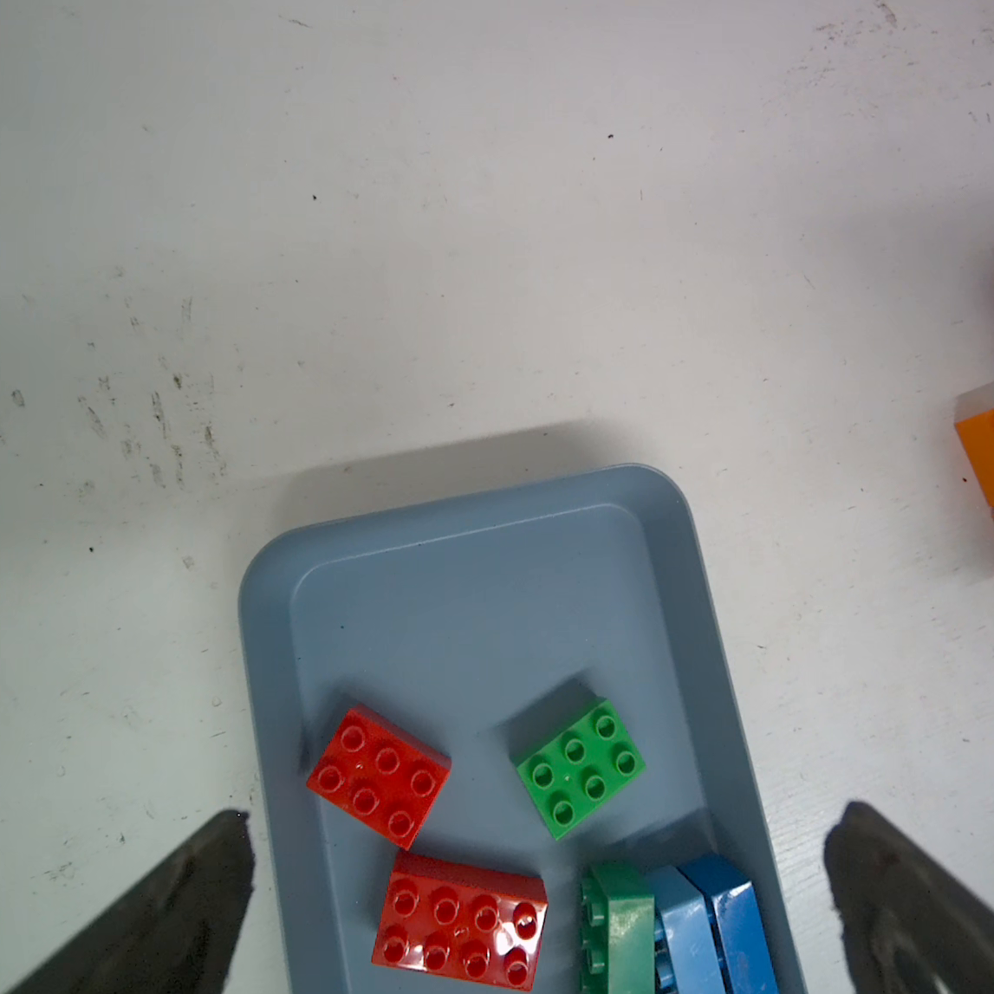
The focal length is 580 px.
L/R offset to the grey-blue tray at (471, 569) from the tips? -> Left by 3 centimetres.
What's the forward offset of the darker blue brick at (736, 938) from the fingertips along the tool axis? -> Around 7 centimetres.
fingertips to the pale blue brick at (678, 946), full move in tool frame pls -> Right by 5 centimetres, down by 16 centimetres, forward by 7 centimetres.
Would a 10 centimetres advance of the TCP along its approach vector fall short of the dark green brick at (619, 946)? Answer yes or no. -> No.
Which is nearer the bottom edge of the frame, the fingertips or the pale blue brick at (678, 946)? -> The pale blue brick at (678, 946).
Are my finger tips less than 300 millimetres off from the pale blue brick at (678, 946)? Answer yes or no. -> Yes.
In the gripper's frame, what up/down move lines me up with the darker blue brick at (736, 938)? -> Down by 16 centimetres.
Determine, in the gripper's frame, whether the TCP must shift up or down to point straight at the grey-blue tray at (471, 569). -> Down.
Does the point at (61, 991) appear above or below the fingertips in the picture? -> Below.
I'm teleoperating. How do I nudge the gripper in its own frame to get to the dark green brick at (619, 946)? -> Right by 3 centimetres, down by 16 centimetres, forward by 7 centimetres.
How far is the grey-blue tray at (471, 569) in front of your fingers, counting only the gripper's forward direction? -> Around 17 centimetres.
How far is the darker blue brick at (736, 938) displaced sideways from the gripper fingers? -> Right by 8 centimetres.
